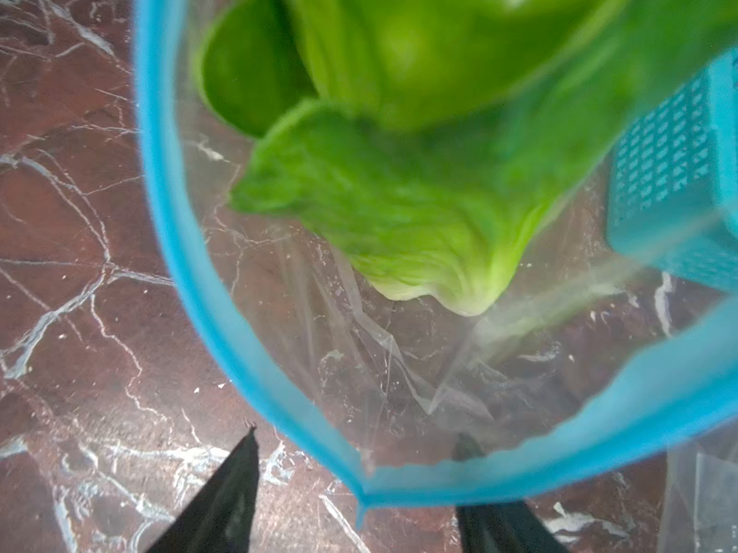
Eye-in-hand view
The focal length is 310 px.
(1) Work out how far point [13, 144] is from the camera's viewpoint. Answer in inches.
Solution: 8.1 inches, roughly.
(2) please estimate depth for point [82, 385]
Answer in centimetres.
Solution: Maybe 18.9 centimetres.
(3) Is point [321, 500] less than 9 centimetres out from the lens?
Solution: No.
